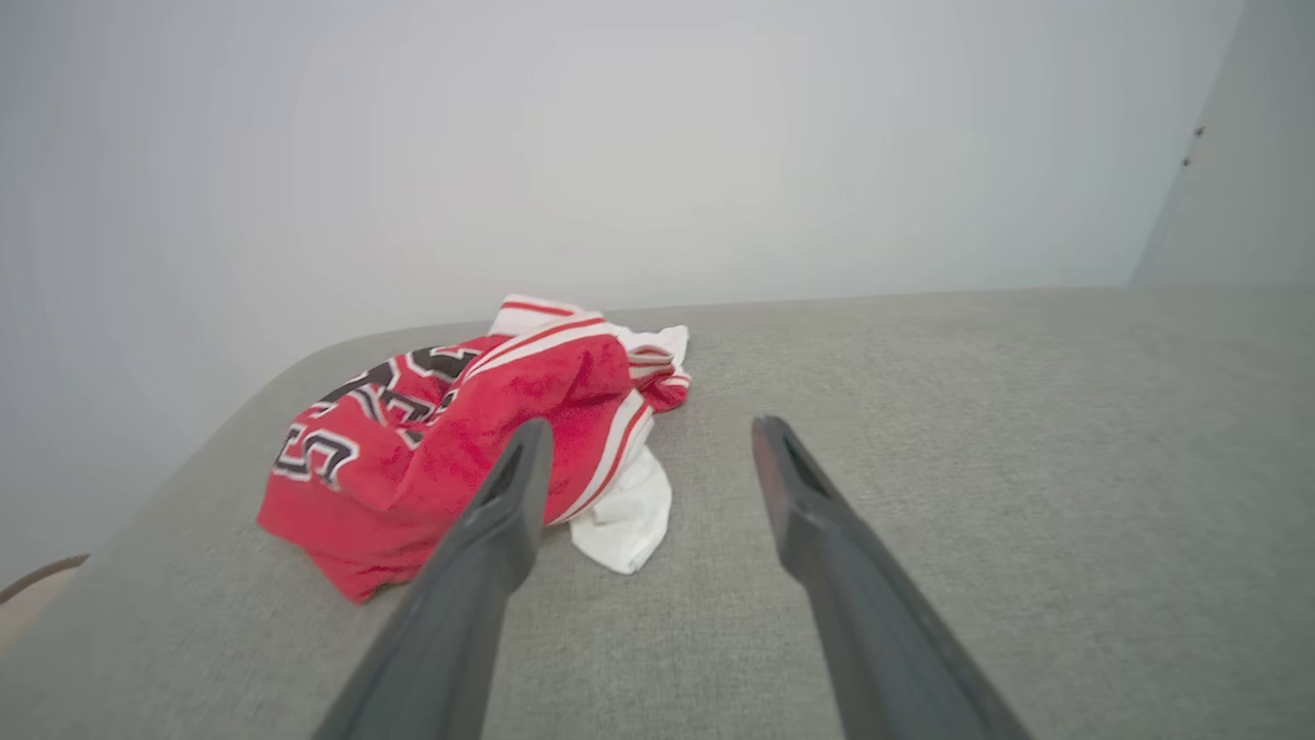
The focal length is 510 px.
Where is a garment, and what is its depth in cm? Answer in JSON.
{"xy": [395, 445], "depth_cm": 20.7}
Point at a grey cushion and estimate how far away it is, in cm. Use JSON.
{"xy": [1056, 433], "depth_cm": 27.9}
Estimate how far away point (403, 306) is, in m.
0.64
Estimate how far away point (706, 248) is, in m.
0.63
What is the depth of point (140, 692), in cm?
20.6
